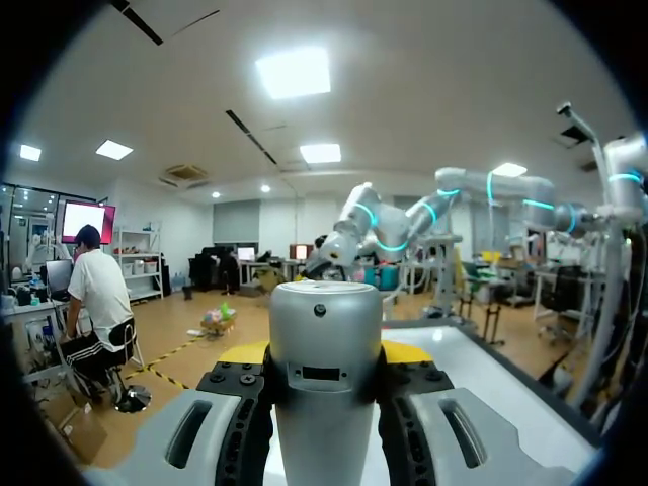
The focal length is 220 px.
[request] What depth would a depth sensor at the camera report for point [262, 138]?
[reply] around 260cm
[request] Please verify whether the lens is less than 600cm from point [247, 313]. Return a boolean.
[reply] true
[request] Relative to the camera, is point [166, 303] farther off than point [242, 332]? Return a boolean.
[reply] true
[request] What's the spatial distance between point [247, 313] and point [194, 148]?
[reply] around 279cm
[request] Which one's further back, point [266, 126] or point [455, 88]?
[reply] point [266, 126]
[request] Point [194, 148] — depth?
[reply] around 251cm
